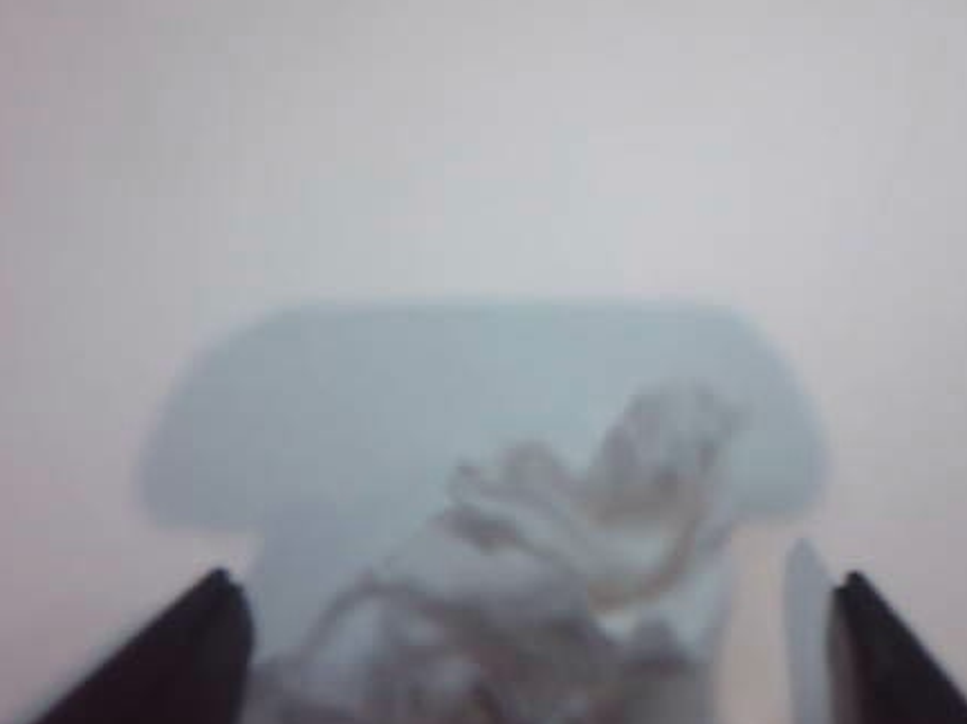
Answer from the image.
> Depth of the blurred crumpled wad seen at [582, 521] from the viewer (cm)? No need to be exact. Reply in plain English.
From the viewpoint of this photo, the blurred crumpled wad seen at [582, 521] is 12 centimeters away.
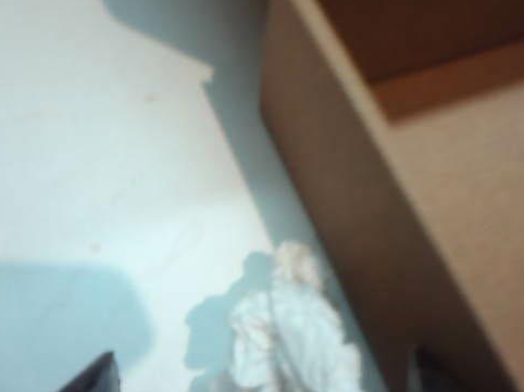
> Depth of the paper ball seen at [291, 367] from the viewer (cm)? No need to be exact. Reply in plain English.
From the viewpoint of this photo, the paper ball seen at [291, 367] is 9 centimeters away.
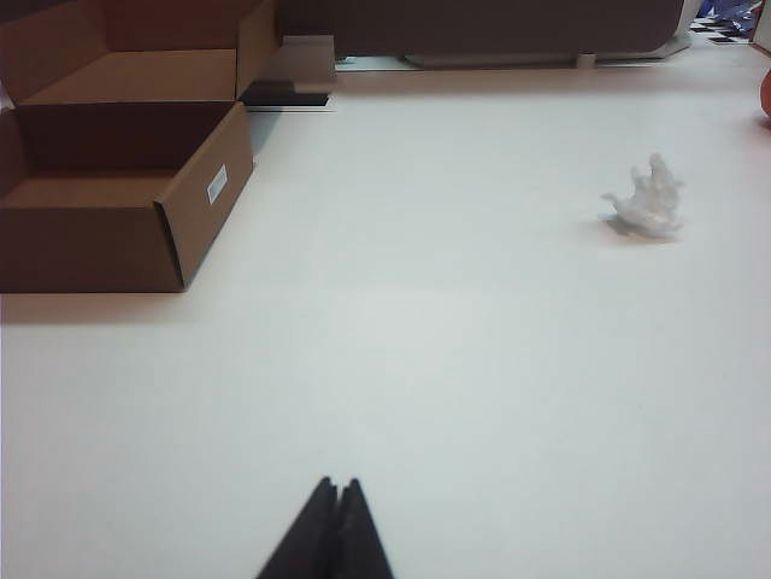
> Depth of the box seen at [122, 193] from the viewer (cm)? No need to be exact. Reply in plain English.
From the viewpoint of this photo, the box seen at [122, 193] is 45 centimeters away.
